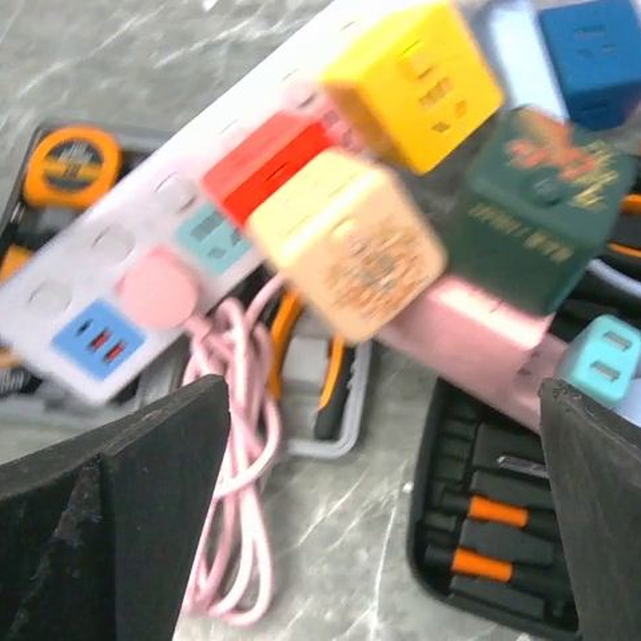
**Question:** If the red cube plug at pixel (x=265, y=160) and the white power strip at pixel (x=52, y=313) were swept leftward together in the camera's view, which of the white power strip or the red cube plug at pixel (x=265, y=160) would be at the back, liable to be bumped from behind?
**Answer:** The red cube plug.

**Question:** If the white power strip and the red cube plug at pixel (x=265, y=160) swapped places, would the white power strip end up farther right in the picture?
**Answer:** Yes.

